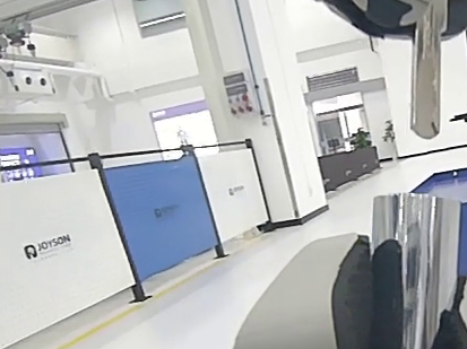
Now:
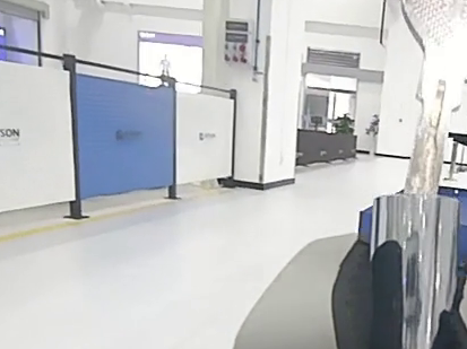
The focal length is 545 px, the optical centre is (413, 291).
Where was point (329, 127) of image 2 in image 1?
[347, 145]
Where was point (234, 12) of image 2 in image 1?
[228, 67]
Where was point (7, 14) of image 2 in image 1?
[31, 133]
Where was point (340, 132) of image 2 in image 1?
[359, 147]
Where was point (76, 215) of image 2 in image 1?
[140, 297]
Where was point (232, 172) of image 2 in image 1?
[268, 216]
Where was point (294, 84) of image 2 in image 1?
[302, 115]
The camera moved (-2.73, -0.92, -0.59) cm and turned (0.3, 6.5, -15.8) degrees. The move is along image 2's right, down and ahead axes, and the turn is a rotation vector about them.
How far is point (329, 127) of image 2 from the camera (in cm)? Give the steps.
Match in image 1: (347, 145)
Lens distortion: small
Corrected for the turn = (347, 145) rotated by (-0.3, -6.5, 15.8) degrees = (327, 125)
Parallax in x = 327 − 329 = -2 px, too small to triangulate
Depth by eye ≈ 709.4 cm
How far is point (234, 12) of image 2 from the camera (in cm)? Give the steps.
Match in image 1: (228, 67)
Lens distortion: too large to triangulate
Depth by eye ≈ 531.6 cm
